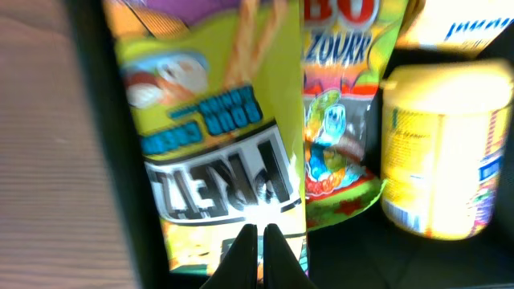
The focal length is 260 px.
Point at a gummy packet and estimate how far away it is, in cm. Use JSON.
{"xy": [211, 75], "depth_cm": 9.3}
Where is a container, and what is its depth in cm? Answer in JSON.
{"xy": [446, 116], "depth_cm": 12.1}
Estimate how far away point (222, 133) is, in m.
0.100
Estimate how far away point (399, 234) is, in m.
0.155
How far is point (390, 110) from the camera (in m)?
0.141
